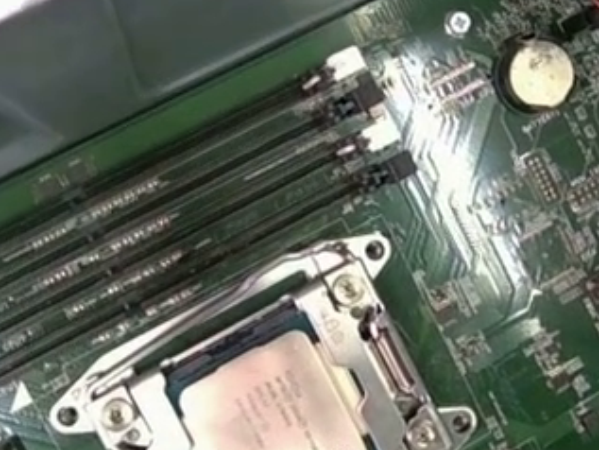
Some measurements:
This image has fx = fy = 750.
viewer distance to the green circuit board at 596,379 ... 8.9 inches
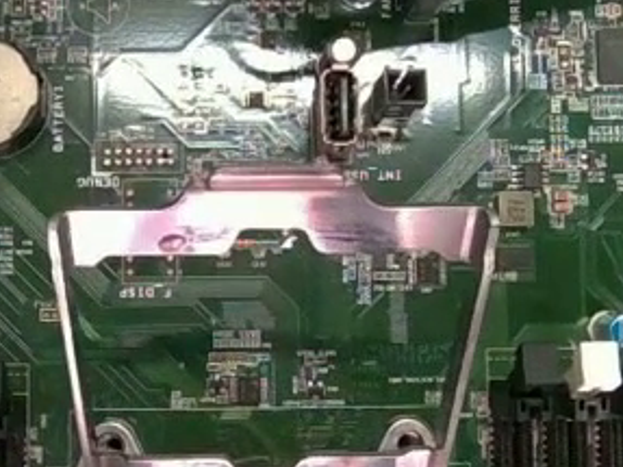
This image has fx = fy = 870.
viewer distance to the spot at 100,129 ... 6.5 inches
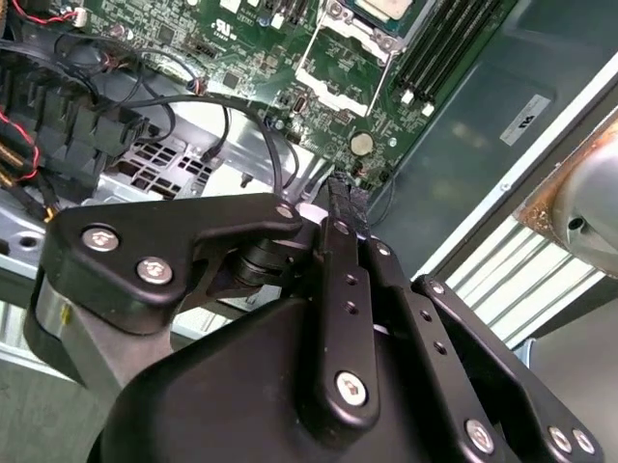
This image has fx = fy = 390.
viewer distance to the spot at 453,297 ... 4.6 inches
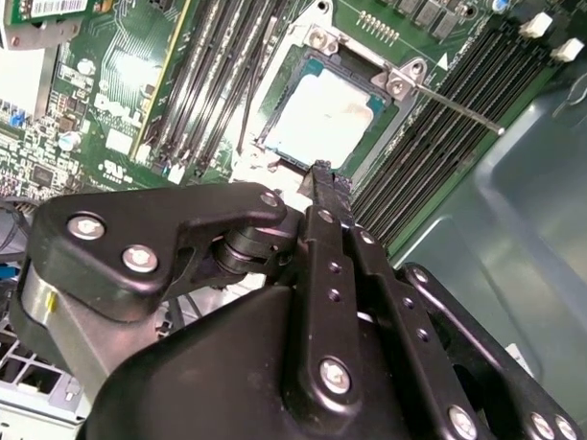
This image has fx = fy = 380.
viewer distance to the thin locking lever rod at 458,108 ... 7.9 inches
